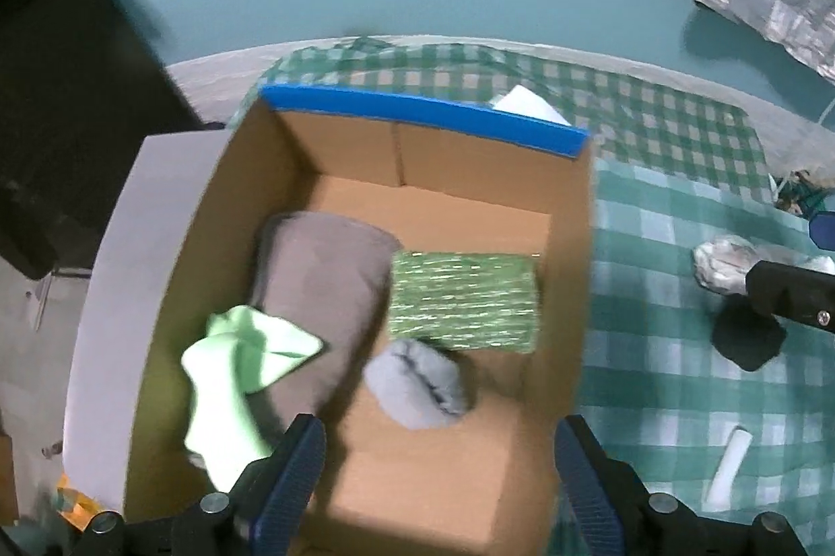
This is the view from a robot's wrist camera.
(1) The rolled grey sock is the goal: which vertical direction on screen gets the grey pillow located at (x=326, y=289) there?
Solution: down
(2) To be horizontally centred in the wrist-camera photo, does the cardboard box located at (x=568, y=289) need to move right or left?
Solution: left
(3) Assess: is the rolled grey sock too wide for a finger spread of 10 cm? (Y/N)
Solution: N
